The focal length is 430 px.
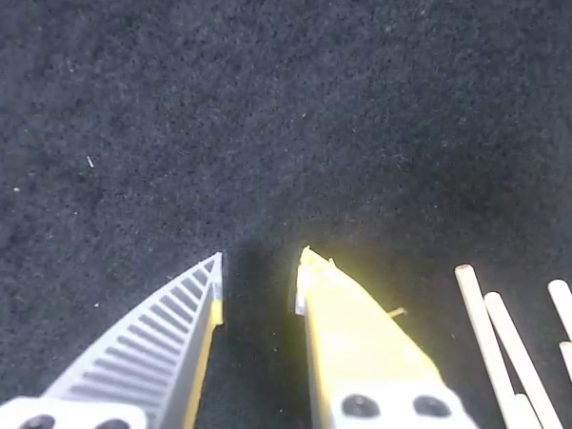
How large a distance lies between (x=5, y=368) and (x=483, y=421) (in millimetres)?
151

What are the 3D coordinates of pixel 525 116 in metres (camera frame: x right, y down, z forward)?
(0.078, -0.032, 0.144)

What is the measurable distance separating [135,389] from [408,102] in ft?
0.367

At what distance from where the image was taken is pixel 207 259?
0.127 meters

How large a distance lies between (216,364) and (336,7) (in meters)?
0.117

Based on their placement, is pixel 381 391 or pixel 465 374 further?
pixel 465 374

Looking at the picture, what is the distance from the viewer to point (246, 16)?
13.0 cm

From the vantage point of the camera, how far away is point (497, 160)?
14.4 cm

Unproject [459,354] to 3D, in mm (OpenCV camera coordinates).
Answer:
(56, 46, 145)

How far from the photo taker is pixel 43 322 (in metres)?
0.127

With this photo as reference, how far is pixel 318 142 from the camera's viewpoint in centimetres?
13.5

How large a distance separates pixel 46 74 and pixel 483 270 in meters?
0.148

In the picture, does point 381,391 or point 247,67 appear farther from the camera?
point 247,67

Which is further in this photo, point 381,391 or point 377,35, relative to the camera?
point 377,35

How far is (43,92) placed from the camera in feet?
0.403

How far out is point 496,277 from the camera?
0.477 feet

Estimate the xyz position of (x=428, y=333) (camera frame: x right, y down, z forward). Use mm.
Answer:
(46, 38, 143)

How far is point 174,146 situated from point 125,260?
3.7 cm

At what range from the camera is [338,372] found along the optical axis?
0.275 ft

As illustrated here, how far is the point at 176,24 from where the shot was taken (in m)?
0.127

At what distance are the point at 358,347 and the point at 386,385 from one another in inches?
0.45
